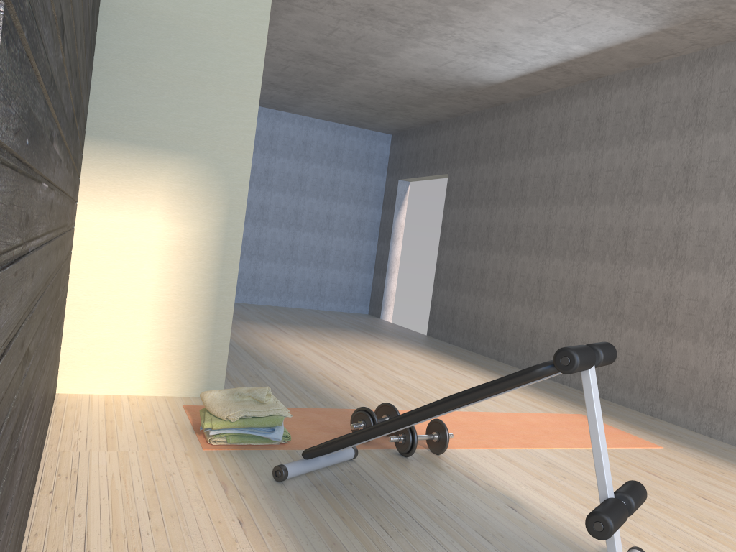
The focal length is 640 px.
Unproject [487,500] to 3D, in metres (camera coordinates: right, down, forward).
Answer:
(0.49, 0.93, 2.64)

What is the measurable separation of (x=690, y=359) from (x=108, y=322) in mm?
3888

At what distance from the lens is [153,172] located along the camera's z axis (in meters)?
3.46

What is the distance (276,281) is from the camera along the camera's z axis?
9202 mm

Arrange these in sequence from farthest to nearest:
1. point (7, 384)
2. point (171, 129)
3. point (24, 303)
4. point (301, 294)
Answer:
point (301, 294)
point (171, 129)
point (24, 303)
point (7, 384)

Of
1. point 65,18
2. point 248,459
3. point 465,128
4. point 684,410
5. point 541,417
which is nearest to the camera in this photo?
point 65,18

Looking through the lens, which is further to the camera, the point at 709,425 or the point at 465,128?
the point at 465,128

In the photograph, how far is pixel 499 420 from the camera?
404 cm

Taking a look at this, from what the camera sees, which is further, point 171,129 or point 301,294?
point 301,294

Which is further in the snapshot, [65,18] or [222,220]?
[222,220]

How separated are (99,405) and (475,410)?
233 cm

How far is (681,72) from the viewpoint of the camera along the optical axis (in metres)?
4.89

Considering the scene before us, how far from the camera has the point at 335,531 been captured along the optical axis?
2.16m

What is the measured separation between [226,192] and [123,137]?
0.61m

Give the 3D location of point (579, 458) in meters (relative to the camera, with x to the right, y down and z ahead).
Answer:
(1.14, 0.98, 3.42)

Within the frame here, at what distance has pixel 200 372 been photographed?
12.0 feet

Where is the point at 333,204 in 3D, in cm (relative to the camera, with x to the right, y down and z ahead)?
(-51, -106, 944)

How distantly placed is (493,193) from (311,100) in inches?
107

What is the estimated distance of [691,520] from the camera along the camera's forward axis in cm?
272

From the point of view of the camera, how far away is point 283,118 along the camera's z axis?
904 cm

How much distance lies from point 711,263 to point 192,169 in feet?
11.7

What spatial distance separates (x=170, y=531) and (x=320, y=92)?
635 centimetres

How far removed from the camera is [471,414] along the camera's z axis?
162 inches
